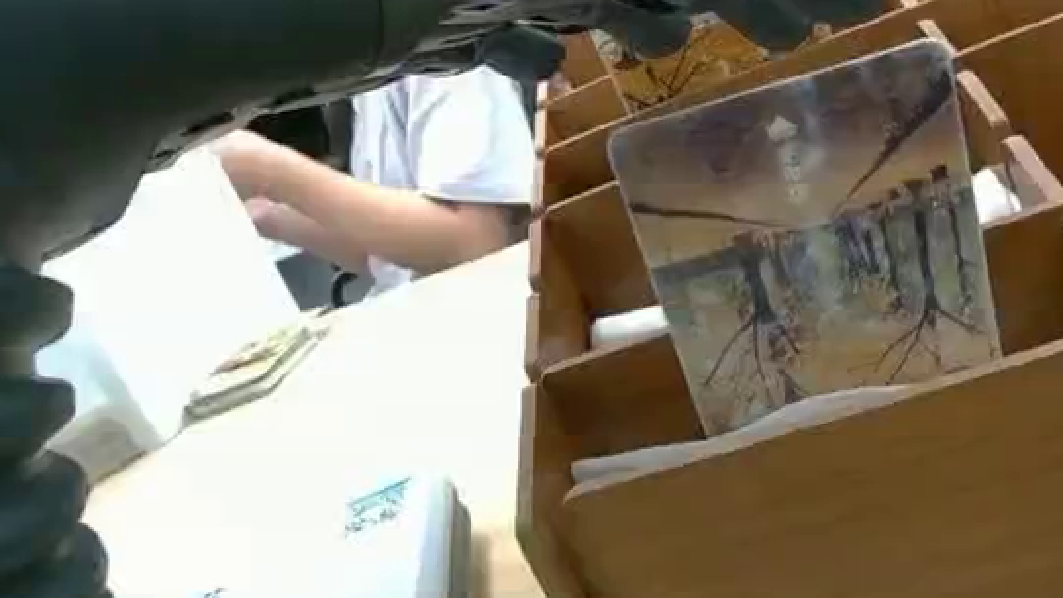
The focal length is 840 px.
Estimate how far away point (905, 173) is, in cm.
12.3
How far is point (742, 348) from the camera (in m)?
0.14
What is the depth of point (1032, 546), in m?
0.12
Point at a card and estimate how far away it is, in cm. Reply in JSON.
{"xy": [797, 185], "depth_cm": 12.5}
